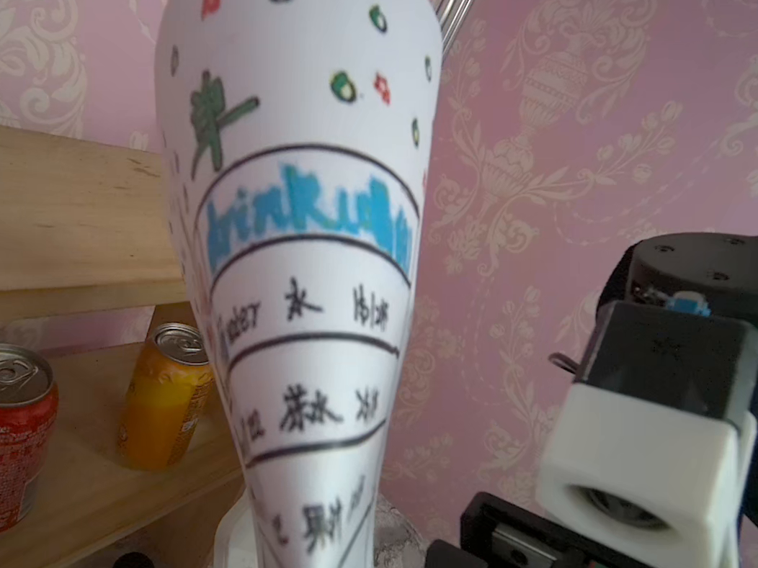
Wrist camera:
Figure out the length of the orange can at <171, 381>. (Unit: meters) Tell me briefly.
The real-world length of the orange can at <171, 381> comes to approximately 0.123 meters.
